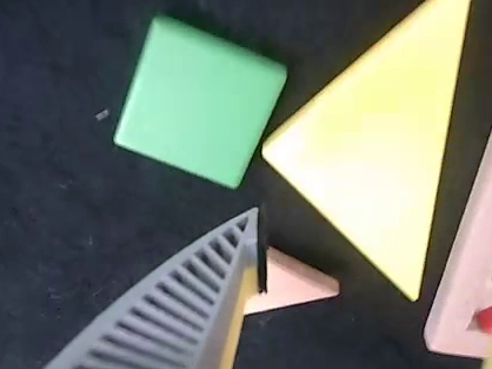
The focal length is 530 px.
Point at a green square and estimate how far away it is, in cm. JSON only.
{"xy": [199, 100], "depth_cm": 13.6}
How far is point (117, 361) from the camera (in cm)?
8.2
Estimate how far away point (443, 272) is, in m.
0.17
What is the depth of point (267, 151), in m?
0.15
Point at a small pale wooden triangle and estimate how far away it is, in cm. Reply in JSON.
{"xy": [293, 283], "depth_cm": 16.3}
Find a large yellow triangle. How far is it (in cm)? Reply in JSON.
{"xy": [381, 169], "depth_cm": 14.9}
